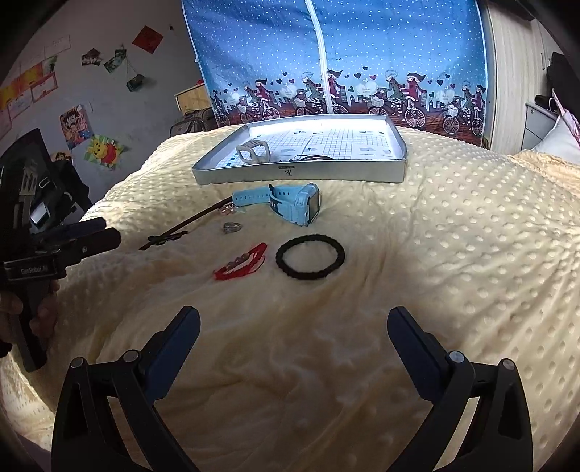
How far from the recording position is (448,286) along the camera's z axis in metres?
0.144

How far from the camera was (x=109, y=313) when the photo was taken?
0.479 feet

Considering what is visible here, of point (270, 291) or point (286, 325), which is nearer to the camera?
point (286, 325)

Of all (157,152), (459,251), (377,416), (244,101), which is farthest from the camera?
(244,101)

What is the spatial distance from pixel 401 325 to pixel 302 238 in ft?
0.456

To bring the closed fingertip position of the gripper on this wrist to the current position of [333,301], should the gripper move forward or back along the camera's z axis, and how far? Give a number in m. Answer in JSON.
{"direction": "forward", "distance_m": 0.029}

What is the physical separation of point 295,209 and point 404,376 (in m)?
0.189

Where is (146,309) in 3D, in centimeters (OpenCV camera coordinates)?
(-12.2, 5.4, 15.3)

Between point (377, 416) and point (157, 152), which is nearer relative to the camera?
point (377, 416)

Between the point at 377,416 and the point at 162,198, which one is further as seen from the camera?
the point at 162,198

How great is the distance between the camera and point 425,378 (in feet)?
0.197

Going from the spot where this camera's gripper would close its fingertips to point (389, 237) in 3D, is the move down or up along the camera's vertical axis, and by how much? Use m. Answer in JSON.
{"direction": "up", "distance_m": 0.043}

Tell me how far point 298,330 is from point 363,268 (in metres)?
0.075

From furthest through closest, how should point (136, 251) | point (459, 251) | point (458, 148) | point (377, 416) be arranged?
point (458, 148) > point (136, 251) > point (459, 251) > point (377, 416)

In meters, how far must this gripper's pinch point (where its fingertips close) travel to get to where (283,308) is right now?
0.031

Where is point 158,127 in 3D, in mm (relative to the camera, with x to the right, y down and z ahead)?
(-1455, -1274, 1866)

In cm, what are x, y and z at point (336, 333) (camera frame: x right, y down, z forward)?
(3.0, 5.9, 13.9)

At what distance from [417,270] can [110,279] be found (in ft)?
0.956

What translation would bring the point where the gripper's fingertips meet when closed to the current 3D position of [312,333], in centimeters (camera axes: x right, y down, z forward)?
(1.3, 2.3, 1.1)

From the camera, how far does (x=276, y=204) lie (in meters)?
0.259

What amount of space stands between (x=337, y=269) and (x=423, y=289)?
73 mm

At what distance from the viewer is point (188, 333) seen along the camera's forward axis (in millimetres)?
88

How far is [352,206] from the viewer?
0.259 meters

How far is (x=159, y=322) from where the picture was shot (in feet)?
0.475

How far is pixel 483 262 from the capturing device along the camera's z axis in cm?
14.8

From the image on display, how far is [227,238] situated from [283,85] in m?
1.014

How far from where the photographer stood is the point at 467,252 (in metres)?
0.163
